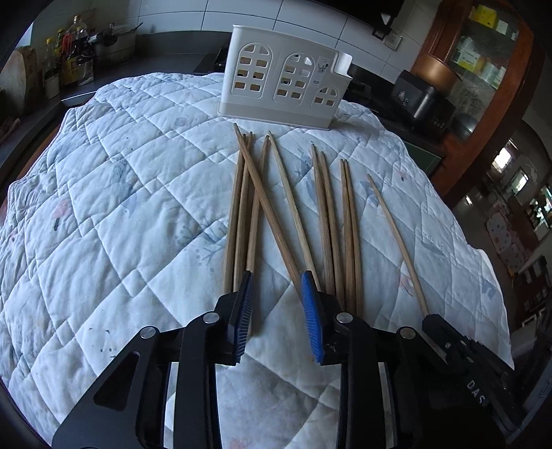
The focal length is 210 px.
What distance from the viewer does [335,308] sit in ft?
0.29

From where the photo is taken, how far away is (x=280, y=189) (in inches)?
8.52

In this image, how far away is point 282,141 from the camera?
27.8 centimetres

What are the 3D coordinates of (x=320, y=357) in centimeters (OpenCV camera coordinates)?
(1.6, 5.1, 6.8)

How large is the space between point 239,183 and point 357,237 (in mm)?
129

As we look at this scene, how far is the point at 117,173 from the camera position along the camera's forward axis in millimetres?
172

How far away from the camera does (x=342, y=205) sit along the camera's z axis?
0.748 ft

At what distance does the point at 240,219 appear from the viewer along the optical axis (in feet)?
0.56

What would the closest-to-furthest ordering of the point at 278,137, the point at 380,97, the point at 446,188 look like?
the point at 278,137 → the point at 446,188 → the point at 380,97

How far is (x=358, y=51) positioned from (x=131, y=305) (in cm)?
130.1

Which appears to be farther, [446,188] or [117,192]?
[446,188]

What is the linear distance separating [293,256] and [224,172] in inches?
4.37

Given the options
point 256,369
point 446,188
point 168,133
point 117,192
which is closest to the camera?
point 256,369

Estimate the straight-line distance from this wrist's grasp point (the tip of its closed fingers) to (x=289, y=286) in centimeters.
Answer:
2.9

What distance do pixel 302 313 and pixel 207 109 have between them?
0.31 m

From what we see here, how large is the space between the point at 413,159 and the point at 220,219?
3.019ft

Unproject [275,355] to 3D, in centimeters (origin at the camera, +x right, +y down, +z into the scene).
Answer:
(-0.2, 8.6, 11.9)

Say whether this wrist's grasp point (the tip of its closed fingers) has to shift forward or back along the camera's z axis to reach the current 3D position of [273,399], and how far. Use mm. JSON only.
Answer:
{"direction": "back", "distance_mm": 31}

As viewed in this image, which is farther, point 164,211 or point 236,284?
point 164,211

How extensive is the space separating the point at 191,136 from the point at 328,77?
214 millimetres

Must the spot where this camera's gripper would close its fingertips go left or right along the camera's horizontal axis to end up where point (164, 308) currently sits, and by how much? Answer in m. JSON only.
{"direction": "left", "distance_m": 0.075}

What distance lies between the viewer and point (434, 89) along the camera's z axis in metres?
0.58

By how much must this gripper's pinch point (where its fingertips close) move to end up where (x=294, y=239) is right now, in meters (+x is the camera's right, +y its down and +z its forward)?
(0.014, -0.021, 0.051)

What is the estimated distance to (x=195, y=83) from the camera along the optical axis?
1.179 ft

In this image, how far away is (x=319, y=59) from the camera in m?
0.23

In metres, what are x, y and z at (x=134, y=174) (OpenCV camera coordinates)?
(-0.147, -0.049, 0.177)

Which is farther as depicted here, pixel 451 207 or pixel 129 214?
pixel 451 207
